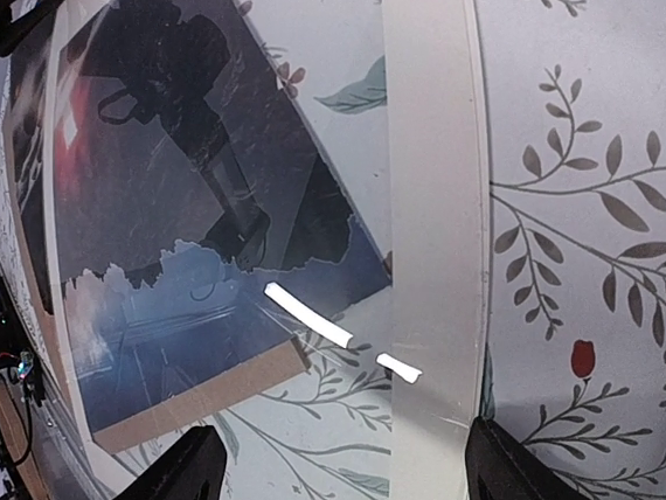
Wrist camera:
<question>Could you estimate how far the surface at (160, 129) is from the camera?</question>
<answer>From the viewpoint of this photo, the surface at (160, 129) is 15.2 cm away.</answer>
<question>Does the surface at (202, 90) lie farther from the camera than the surface at (144, 88)? Write 1 for yes and 0 for no.</question>
<answer>0</answer>
<question>Under 10 cm from the camera, the surface at (78, 172)? Write 1 for yes and 0 for no.</question>
<answer>0</answer>
<question>The surface at (564, 342) and the surface at (80, 368): which is further from the camera?</question>
<answer>Between the surface at (564, 342) and the surface at (80, 368), the more distant from the lens is the surface at (80, 368).</answer>
